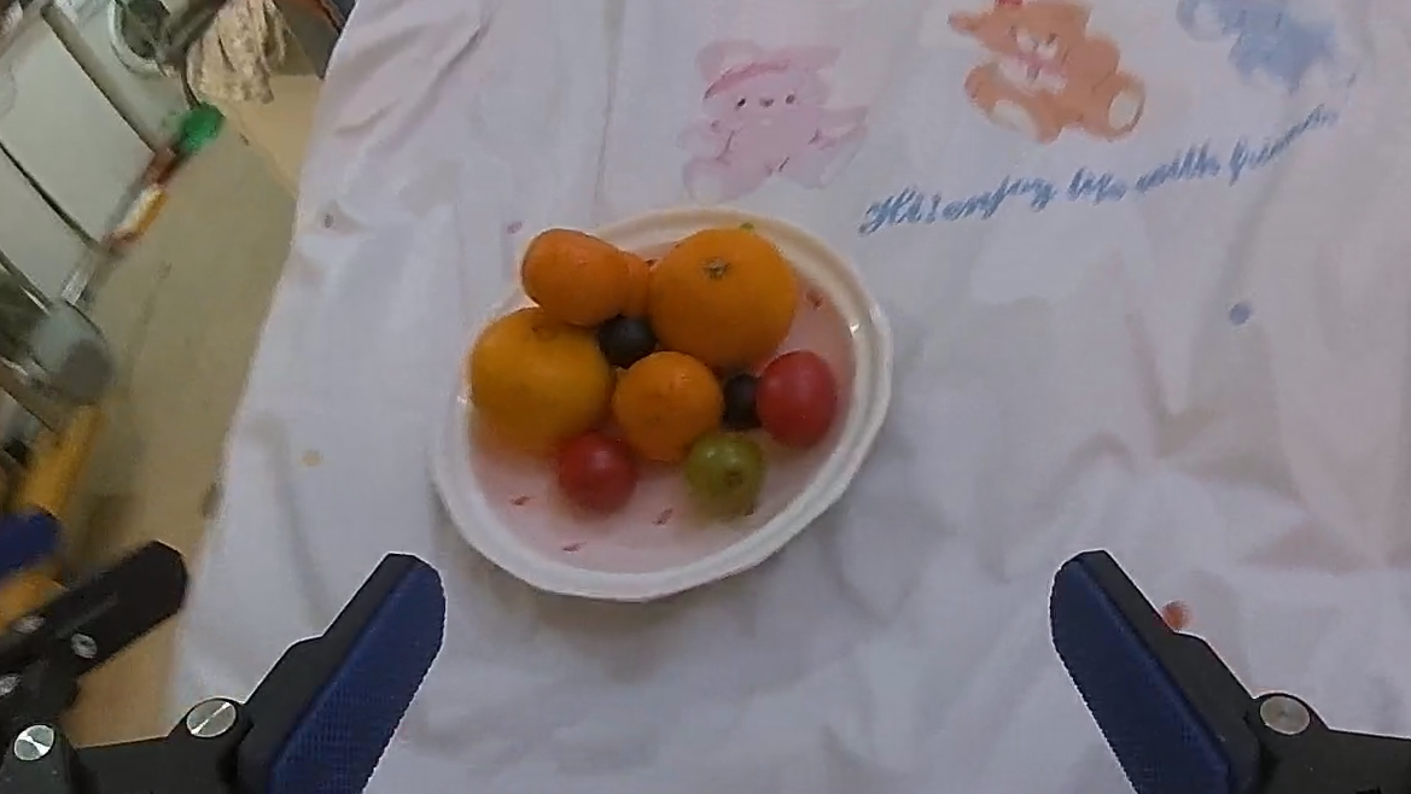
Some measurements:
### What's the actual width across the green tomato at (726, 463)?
~3.0 cm

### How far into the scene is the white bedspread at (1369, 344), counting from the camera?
~22.9 cm

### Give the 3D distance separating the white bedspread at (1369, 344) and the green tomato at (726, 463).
~27.2 cm

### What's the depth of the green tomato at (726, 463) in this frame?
~27.0 cm

